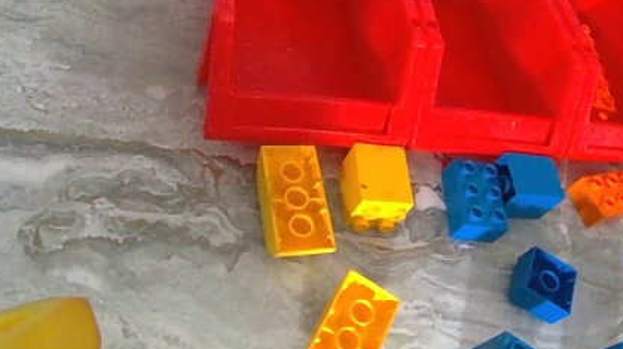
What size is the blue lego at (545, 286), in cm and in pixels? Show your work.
Real size ≈ 3.8 cm
Edges: (513, 270), (571, 299)
Size in the image = sqrt((571 - 513)^2 + (299 - 270)^2) = 65 px
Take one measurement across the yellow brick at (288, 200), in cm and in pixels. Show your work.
Real size ≈ 3.5 cm
Edges: (261, 204), (324, 195)
Size in the image = sqrt((324 - 261)^2 + (204 - 195)^2) = 64 px
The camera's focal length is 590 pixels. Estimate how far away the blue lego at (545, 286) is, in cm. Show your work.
Depth = focal length * real size / size in the image = 590 * 3.8 / 65 = 34.5 cm
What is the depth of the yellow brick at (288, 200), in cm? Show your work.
Depth = focal length * real size / size in the image = 590 * 3.5 / 64 = 32.3 cm
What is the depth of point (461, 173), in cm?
37.3
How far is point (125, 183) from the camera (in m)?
0.31
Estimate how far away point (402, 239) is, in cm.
35.2
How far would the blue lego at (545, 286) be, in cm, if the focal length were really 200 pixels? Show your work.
Depth = focal length * real size / size in the image = 200 * 3.8 / 65 = 11.7 cm
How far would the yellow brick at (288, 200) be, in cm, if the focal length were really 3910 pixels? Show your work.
Depth = focal length * real size / size in the image = 3910 * 3.5 / 64 = 213.8 cm
